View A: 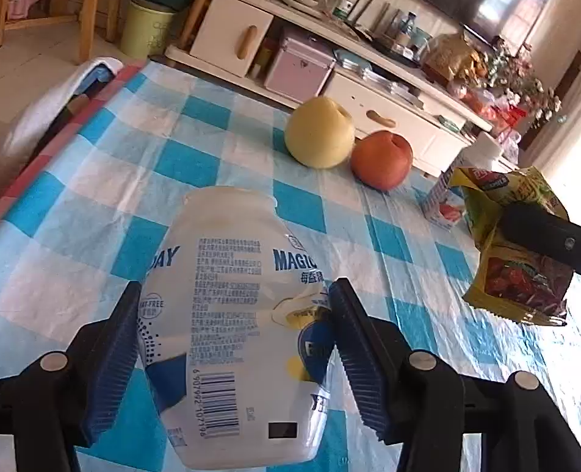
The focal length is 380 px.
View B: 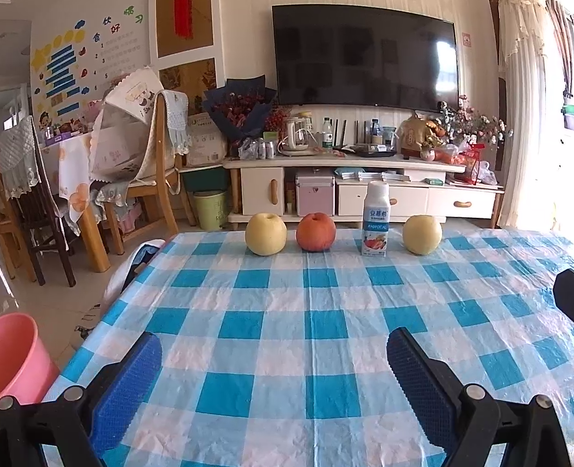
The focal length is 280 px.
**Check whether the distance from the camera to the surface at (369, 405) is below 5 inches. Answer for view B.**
No

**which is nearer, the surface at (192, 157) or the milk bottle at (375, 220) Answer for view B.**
The milk bottle at (375, 220)

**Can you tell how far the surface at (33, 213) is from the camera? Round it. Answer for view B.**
Roughly 42 inches

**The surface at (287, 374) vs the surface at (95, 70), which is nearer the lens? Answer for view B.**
The surface at (287, 374)

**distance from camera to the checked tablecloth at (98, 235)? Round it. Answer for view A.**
Roughly 9 inches

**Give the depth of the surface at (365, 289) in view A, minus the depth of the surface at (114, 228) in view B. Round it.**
-46 inches

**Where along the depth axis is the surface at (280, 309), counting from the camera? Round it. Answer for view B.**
Roughly 15 inches

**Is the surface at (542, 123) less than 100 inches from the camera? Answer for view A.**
Yes

